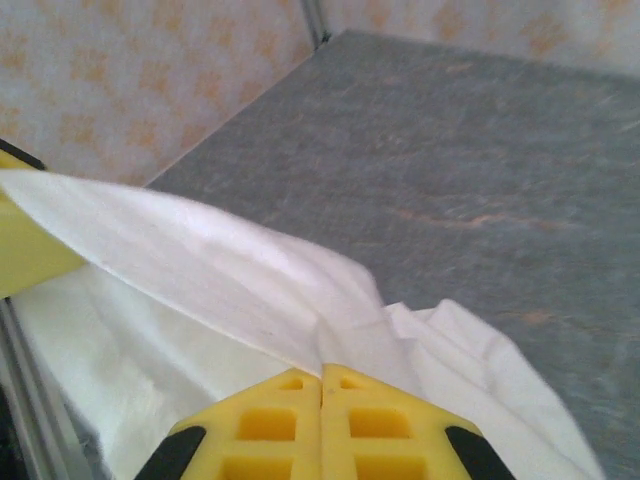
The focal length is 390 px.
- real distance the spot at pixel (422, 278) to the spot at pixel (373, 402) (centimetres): 31.9
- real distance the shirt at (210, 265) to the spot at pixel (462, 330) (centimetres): 26.0
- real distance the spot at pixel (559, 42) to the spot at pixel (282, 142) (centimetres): 38.7
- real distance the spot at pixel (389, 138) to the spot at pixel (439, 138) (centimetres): 6.5
